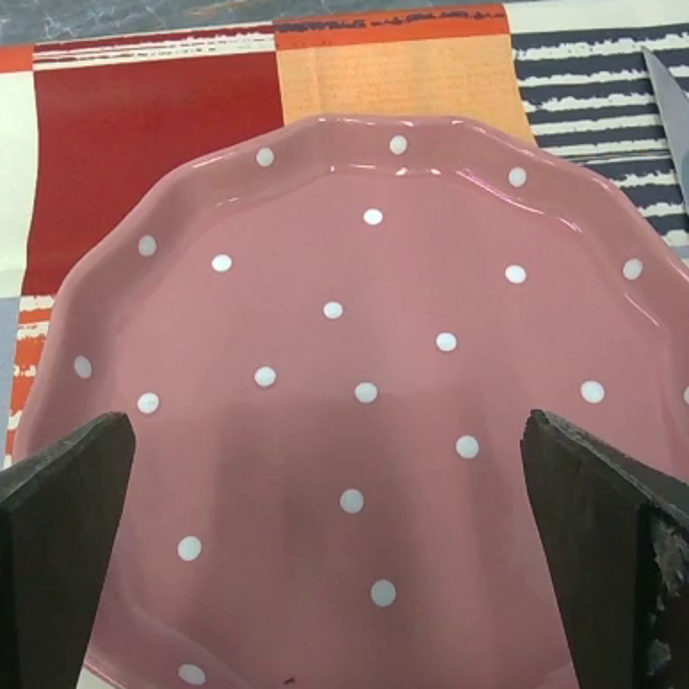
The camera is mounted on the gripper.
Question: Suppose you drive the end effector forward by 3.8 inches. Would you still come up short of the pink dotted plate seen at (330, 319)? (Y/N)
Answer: N

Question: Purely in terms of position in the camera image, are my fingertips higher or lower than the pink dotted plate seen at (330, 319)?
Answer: lower

